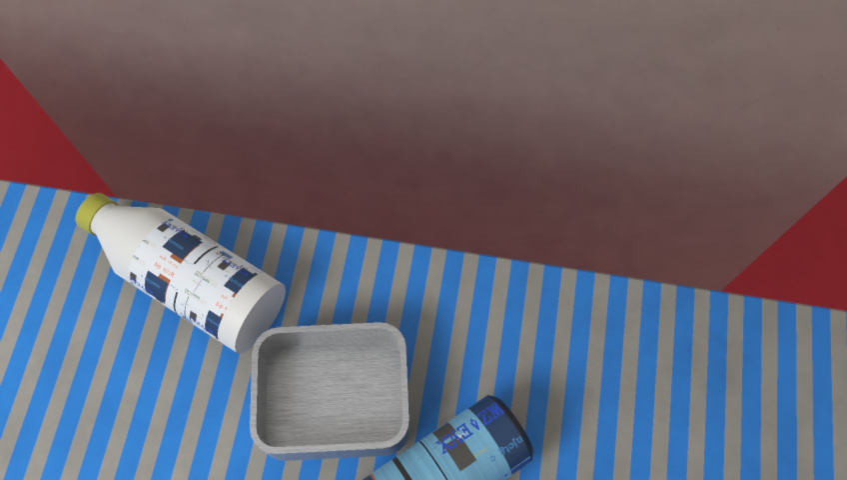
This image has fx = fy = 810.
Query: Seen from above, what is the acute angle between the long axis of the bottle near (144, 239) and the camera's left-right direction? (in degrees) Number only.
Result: 32
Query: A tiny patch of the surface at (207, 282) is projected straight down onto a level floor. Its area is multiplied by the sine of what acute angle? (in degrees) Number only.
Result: 85
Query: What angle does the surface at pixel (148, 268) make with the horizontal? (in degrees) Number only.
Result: 34
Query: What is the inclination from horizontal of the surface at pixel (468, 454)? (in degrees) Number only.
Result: 3
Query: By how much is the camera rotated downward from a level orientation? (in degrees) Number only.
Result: 68
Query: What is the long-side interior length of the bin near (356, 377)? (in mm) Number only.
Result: 99
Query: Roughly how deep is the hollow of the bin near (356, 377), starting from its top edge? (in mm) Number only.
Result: 36
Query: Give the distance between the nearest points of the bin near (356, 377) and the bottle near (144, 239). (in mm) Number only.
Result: 10
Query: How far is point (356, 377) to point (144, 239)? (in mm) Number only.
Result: 181
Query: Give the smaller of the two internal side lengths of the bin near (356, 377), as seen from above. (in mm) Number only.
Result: 78
